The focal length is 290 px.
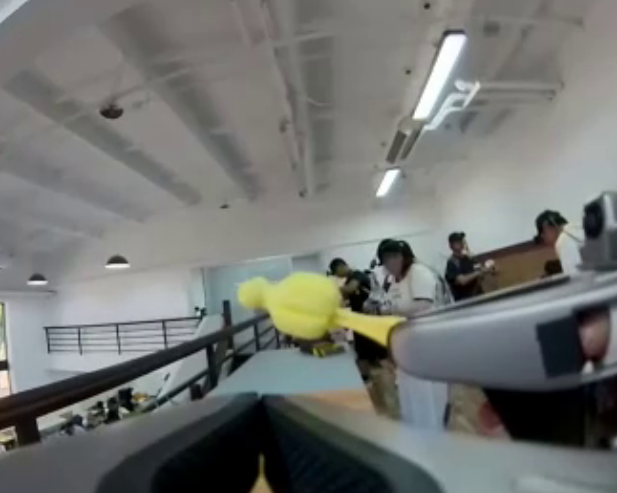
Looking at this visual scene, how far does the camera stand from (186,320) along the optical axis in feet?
18.66

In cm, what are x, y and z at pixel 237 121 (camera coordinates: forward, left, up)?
(366.9, 91.8, 172.0)

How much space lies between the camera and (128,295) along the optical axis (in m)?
5.55

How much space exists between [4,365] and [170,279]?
4181 millimetres

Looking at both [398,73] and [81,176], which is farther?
[81,176]

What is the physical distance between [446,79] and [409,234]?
4020 millimetres

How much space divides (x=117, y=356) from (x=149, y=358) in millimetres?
5512

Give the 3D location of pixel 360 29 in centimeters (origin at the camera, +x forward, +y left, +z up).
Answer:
(240.4, -55.6, 203.9)

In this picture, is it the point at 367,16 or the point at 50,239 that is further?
the point at 50,239

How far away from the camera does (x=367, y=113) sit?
153.09 inches

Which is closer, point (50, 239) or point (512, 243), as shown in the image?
point (512, 243)

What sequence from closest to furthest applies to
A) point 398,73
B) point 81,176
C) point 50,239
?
point 398,73 < point 81,176 < point 50,239

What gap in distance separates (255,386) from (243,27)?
2715 mm

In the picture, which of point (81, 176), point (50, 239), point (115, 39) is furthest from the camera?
point (50, 239)

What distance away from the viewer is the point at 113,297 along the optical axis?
5.46 meters

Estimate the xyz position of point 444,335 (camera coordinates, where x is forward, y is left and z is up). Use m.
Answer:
(0.107, -0.053, -0.034)

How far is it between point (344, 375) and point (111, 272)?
20.239 ft

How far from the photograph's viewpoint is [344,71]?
3.04 meters

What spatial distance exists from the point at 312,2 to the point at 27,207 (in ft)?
18.43

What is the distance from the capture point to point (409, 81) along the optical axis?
325.0 centimetres

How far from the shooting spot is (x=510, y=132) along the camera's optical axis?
3655mm

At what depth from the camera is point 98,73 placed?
7.481 ft

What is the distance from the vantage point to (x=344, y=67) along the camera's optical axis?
296.4 cm
